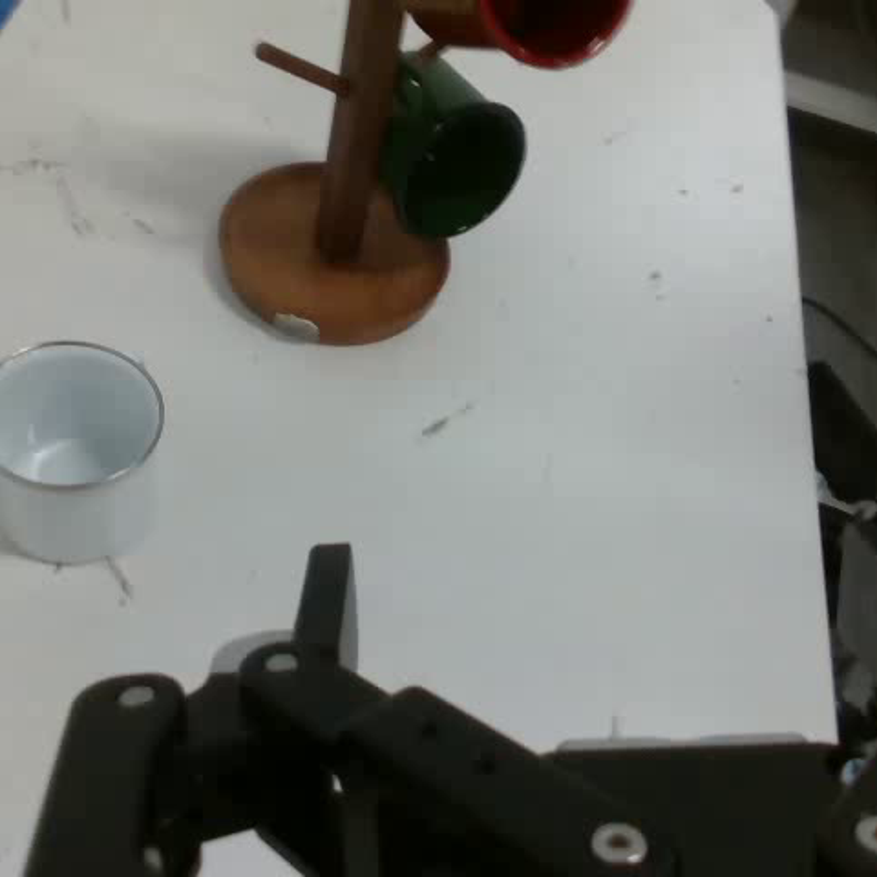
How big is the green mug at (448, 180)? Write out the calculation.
True size: about 9.2 cm
Edge pixels: (438, 236), (467, 83)
Size in pixels = sqrt((467 - 438)^2 + (236 - 83)^2) = 156 px
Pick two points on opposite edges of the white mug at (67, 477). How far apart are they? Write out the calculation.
True size: about 10.8 cm
Edge pixels: (67, 342), (67, 563)
Size in pixels = 563 - 342 = 221 px
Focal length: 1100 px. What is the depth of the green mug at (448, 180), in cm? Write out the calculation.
Depth = focal length * true size / size in pixels = 1100 * 9.2 / 156 = 64.9 cm
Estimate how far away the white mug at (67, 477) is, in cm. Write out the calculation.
Depth = focal length * true size / size in pixels = 1100 * 10.8 / 221 = 53.8 cm
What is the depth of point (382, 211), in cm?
70.7
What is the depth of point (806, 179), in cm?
169.9
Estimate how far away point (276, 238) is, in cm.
70.1
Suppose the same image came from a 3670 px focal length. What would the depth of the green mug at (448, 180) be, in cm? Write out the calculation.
Depth = focal length * true size / size in pixels = 3670 * 9.2 / 156 = 216.4 cm
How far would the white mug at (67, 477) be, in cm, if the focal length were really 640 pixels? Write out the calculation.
Depth = focal length * true size / size in pixels = 640 * 10.8 / 221 = 31.3 cm
